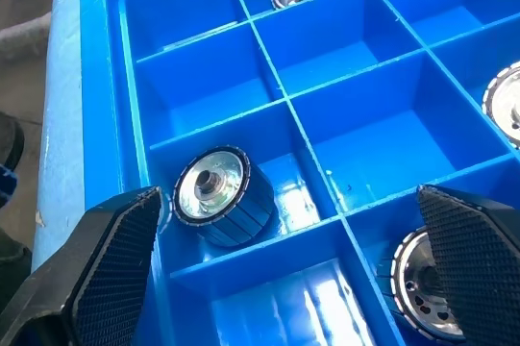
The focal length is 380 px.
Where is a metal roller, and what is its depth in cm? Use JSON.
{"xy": [224, 196], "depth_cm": 13.5}
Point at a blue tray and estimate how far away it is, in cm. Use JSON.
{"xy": [348, 90], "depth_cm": 14.6}
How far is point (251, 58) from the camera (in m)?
0.183
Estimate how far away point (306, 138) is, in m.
0.131
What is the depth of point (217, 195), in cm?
13.6
